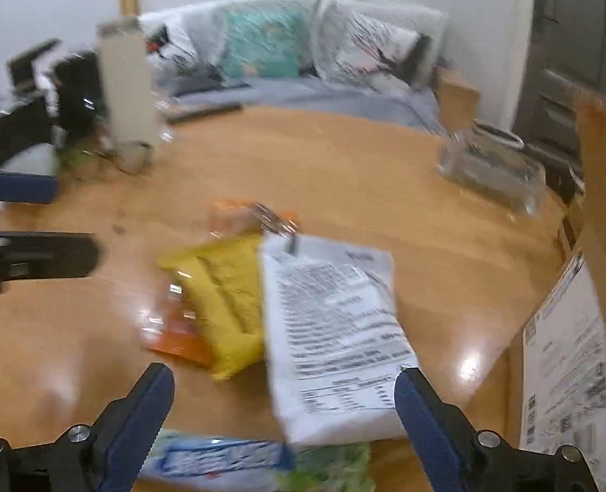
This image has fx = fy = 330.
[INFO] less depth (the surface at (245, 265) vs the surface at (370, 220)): The surface at (245, 265).
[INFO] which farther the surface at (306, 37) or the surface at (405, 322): The surface at (306, 37).
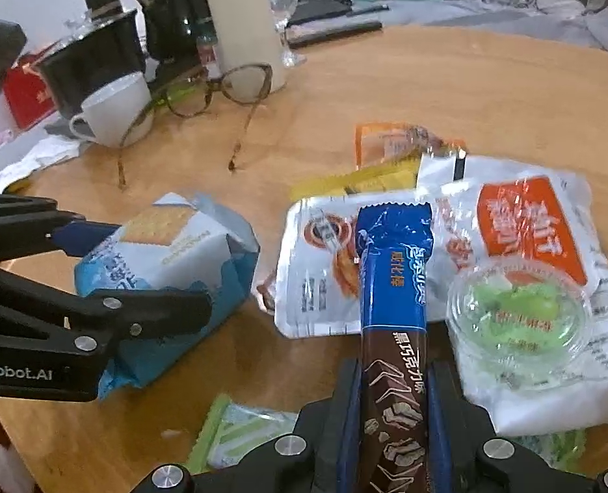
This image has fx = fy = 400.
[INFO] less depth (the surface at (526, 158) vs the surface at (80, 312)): The surface at (80, 312).
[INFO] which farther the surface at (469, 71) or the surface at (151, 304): The surface at (469, 71).
